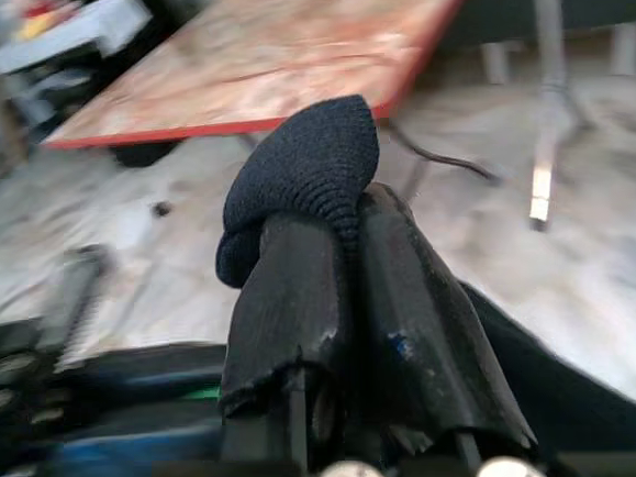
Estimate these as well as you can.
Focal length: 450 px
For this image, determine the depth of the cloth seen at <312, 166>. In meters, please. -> Close to 0.078 meters.
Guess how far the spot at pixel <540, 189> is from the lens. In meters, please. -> It's 1.100 meters away.
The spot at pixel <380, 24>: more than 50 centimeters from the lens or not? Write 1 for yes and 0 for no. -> 1
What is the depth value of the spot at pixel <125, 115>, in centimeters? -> Around 88.0 centimeters.
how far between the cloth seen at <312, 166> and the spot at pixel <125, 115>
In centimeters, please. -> Somewhere around 92.2 centimeters.
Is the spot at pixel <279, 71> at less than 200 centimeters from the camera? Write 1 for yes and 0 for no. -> 1
